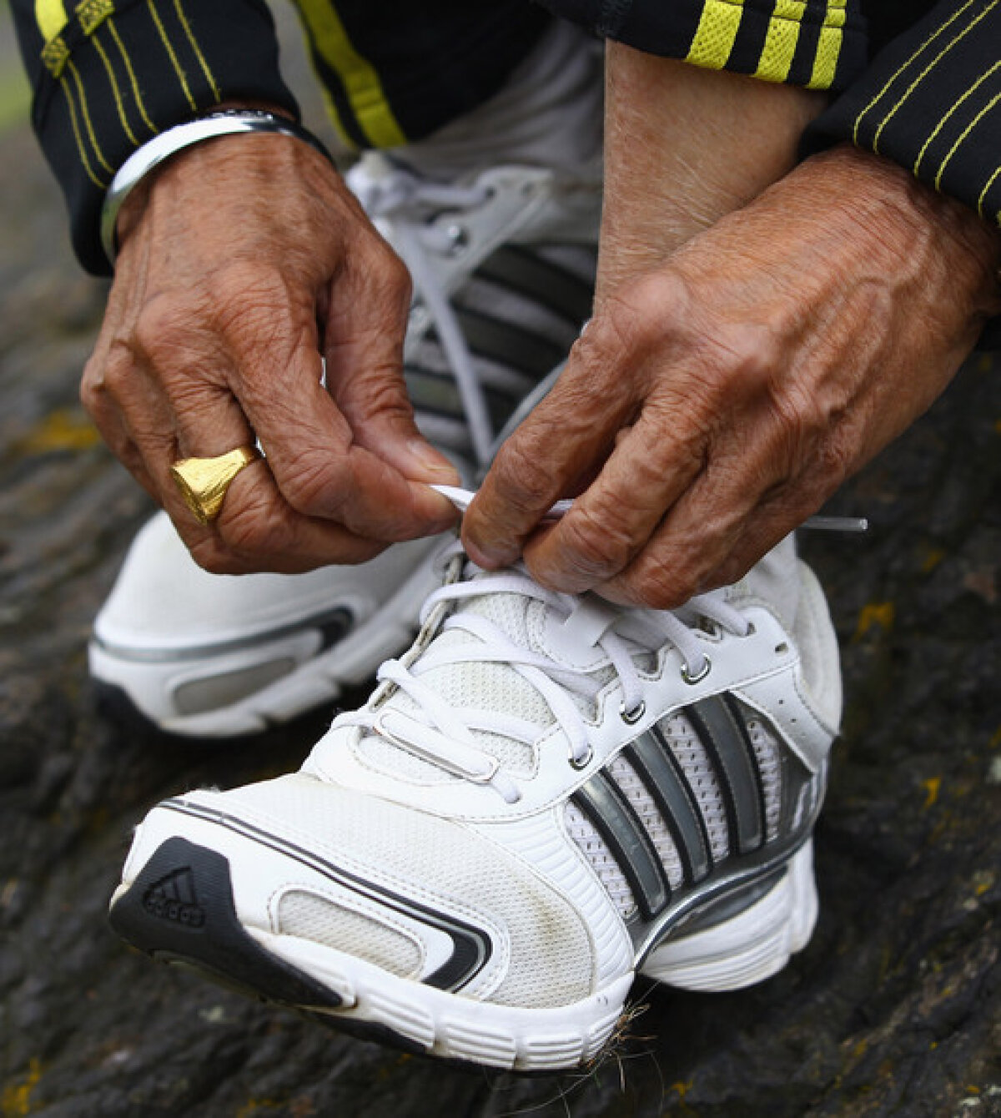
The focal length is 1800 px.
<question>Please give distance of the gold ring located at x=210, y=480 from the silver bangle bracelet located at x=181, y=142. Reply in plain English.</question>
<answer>The gold ring located at x=210, y=480 and the silver bangle bracelet located at x=181, y=142 sit about 12.1 cm from each other.</answer>
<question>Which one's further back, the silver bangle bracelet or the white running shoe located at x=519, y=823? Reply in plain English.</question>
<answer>For the silver bangle bracelet versus the white running shoe located at x=519, y=823, the deeper object is the silver bangle bracelet.</answer>
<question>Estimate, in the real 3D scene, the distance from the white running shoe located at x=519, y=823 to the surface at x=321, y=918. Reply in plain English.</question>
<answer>The distance from the white running shoe located at x=519, y=823 to the surface at x=321, y=918 is 6.4 cm.</answer>
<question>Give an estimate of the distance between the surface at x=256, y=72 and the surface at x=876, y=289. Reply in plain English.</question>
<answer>Going straight from the surface at x=256, y=72 to the surface at x=876, y=289 covers 23.5 cm.</answer>
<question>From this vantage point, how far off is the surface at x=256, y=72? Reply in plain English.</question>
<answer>The distance from the camera to the surface at x=256, y=72 is 61.2 cm.</answer>
